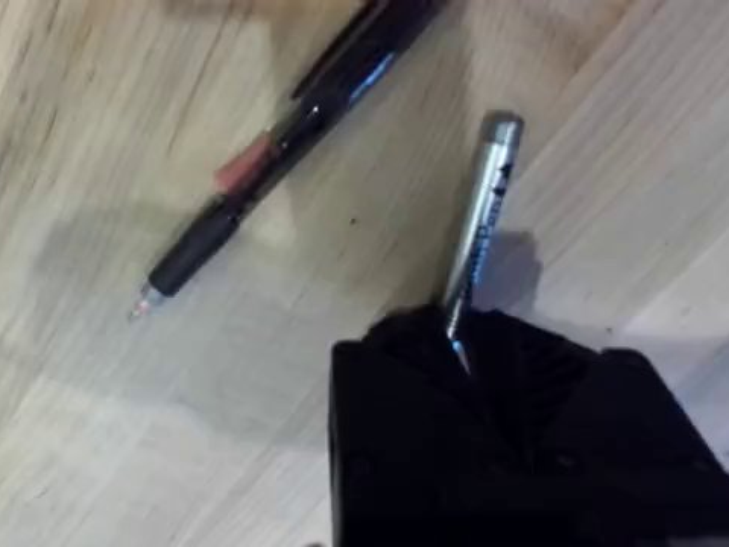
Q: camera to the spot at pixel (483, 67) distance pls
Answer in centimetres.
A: About 17.1 centimetres.
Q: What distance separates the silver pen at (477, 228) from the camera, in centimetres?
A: 19.3 centimetres, roughly.
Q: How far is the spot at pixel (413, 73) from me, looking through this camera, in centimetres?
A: The spot at pixel (413, 73) sits about 16.8 centimetres away.
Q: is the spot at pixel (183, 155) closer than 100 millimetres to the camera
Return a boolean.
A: False
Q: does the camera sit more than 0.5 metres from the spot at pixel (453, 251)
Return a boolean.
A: False
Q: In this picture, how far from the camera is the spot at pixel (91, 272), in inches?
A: Estimated at 6.9 inches.
